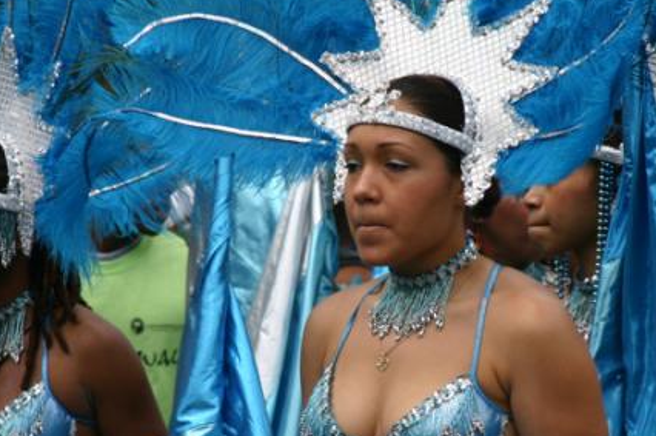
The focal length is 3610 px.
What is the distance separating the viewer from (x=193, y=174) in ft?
27.2

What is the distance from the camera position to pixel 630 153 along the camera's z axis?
8.01 m

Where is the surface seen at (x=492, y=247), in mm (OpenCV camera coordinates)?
(482, 86, 10605)

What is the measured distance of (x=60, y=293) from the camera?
28.4 ft

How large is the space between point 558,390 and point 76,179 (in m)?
2.02

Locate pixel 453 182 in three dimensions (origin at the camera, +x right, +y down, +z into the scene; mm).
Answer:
(259, -73, 7449)

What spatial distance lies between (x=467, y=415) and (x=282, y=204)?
5.96 metres

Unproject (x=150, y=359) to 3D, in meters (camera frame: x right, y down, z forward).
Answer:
(-0.63, 0.50, 12.73)

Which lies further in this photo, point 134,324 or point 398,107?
point 134,324

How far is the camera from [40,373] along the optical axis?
8.40 metres

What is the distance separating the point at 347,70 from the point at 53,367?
113 cm

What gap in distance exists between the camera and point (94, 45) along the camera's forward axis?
8691mm

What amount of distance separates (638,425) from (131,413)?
1224 millimetres

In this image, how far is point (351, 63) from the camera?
7.76 metres

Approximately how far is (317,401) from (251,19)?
1102 mm

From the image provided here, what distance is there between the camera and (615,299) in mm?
8656

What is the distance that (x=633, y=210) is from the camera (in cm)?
807

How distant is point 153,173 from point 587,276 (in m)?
1.41

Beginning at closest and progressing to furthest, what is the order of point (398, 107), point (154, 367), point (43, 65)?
point (398, 107) < point (43, 65) < point (154, 367)

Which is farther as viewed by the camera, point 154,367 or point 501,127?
point 154,367

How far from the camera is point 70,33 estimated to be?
8.79 meters

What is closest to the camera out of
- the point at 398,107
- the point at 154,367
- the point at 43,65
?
the point at 398,107

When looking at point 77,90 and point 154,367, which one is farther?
point 154,367
